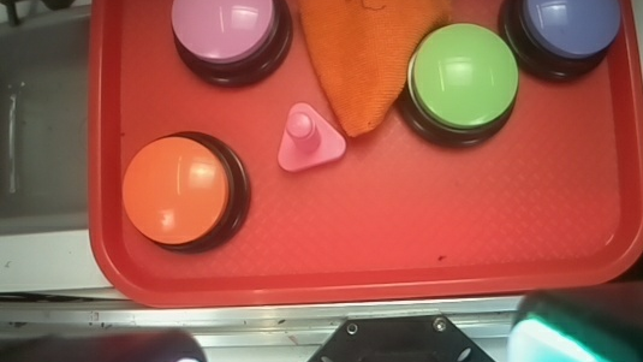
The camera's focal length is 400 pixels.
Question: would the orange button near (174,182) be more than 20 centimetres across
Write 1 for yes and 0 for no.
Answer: 0

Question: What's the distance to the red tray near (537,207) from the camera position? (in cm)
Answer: The camera is 29.4 centimetres from the red tray near (537,207).

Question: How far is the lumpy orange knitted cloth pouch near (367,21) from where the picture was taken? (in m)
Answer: 0.248 metres.

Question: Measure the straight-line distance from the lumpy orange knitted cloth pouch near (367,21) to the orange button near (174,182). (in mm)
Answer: I get 162 millimetres.

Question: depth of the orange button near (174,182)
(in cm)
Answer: 25.8 centimetres.

